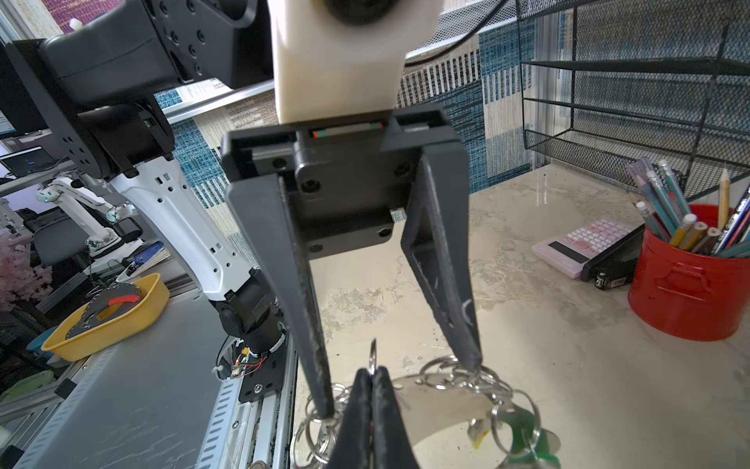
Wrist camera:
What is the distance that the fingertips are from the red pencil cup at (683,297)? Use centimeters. approx. 38.9 centimeters
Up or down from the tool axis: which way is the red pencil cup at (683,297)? down
